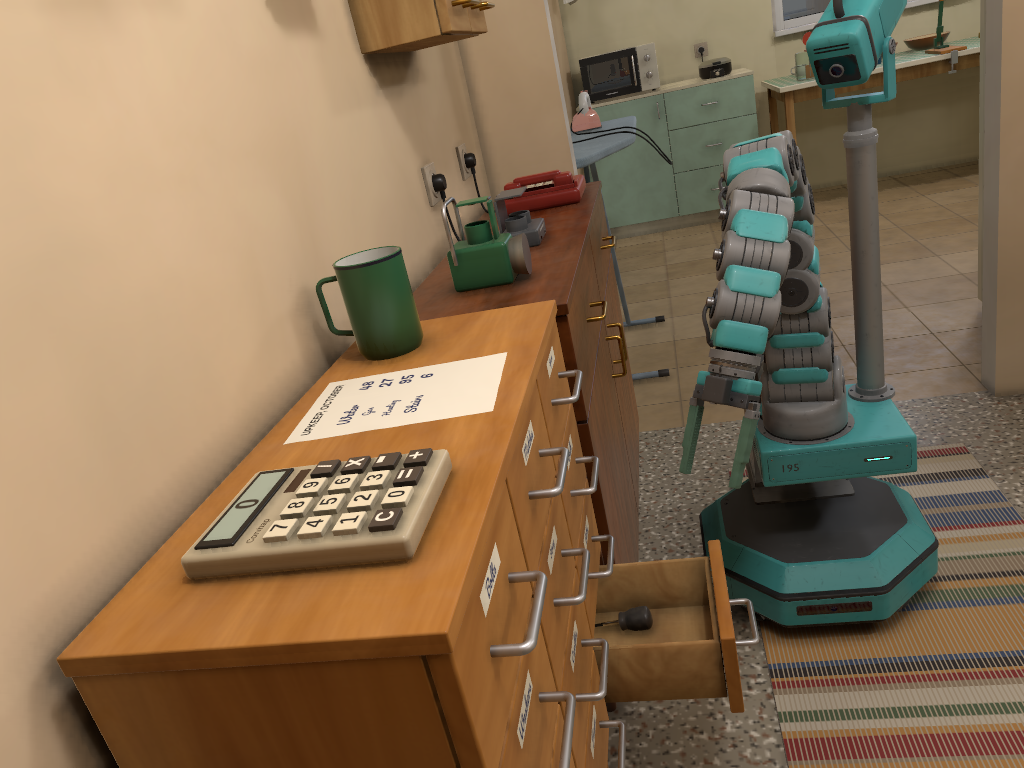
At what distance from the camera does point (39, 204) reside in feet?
2.072

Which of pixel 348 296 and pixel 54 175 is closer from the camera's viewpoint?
pixel 54 175

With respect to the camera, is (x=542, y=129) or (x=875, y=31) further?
(x=542, y=129)

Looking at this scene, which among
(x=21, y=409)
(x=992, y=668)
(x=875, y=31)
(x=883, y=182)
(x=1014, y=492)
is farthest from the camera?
(x=883, y=182)

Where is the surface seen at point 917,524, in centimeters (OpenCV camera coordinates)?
(82.9, 28.7, 161.1)

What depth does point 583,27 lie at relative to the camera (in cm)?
513.2

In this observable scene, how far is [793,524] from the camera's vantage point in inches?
66.14

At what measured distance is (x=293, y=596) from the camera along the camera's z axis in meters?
0.569

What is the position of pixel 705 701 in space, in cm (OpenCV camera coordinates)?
(36.9, 60.5, 150.2)

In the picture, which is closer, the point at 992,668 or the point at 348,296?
the point at 348,296

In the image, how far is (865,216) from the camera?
1480mm

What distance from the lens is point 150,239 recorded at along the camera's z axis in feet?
2.496

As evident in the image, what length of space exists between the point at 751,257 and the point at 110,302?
784mm

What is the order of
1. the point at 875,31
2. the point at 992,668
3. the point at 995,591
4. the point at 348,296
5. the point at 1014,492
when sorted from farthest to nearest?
1. the point at 1014,492
2. the point at 995,591
3. the point at 992,668
4. the point at 875,31
5. the point at 348,296

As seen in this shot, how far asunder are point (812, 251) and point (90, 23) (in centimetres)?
112.2

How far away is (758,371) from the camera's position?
114.7cm

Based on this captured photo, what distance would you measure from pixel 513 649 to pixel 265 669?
0.583ft

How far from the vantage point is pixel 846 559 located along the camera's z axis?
154.2 cm

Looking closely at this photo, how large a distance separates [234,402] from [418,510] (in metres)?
0.356

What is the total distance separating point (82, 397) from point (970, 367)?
2.607 m

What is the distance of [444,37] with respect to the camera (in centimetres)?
146.4

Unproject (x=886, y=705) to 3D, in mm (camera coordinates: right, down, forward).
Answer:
(667, 573, 1403)

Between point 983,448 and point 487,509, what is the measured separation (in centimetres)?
193.2
